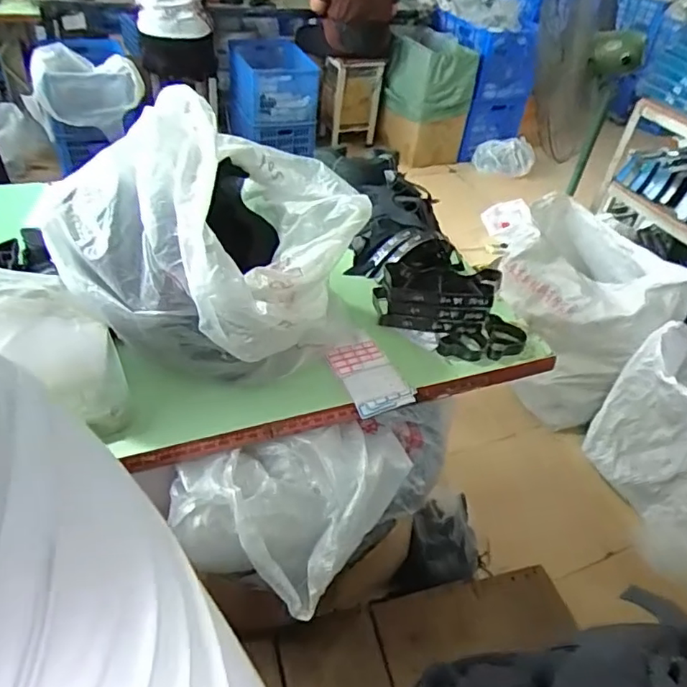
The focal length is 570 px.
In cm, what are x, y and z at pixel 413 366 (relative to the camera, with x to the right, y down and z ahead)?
(15.0, 5.0, 121.0)

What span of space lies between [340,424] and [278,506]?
192 mm

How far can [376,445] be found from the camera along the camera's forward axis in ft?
3.617

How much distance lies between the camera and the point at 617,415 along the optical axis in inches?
74.48

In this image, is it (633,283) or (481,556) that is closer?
(481,556)

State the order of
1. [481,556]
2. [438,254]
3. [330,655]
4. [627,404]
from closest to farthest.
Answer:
1. [330,655]
2. [438,254]
3. [481,556]
4. [627,404]

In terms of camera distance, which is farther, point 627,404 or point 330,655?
point 627,404

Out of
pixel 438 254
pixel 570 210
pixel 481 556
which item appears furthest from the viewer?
pixel 570 210

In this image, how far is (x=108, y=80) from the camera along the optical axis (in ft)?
7.430

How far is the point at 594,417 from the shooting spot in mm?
1976

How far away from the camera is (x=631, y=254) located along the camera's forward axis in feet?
6.605

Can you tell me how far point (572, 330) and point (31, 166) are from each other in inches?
93.37

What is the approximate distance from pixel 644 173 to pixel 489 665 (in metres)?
2.003

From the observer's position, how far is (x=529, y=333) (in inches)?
51.62

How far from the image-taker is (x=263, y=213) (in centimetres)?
118.0

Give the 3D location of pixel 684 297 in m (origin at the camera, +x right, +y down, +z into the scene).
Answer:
(1.081, -0.145, 1.797)

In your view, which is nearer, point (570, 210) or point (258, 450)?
point (258, 450)

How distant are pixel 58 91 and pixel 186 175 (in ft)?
6.032

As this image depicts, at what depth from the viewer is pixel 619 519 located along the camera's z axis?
1815 mm

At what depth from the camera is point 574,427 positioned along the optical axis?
6.802 ft

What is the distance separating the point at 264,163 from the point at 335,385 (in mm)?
448

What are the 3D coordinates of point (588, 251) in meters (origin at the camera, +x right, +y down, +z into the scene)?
(0.907, -0.339, 2.099)

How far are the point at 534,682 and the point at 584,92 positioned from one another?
2261 mm
